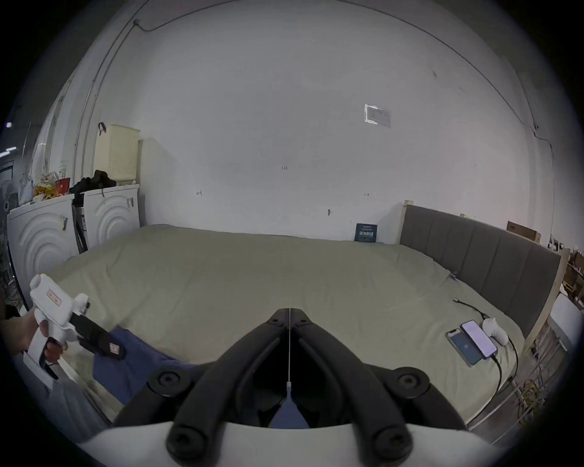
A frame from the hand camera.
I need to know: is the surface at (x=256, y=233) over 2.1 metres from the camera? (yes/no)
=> no
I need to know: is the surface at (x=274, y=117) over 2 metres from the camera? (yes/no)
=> no
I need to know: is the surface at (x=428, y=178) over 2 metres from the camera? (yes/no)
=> no
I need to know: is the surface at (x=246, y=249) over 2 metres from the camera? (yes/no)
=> no
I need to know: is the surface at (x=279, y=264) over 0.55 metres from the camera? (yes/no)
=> yes
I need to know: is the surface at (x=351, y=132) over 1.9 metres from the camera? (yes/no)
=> no
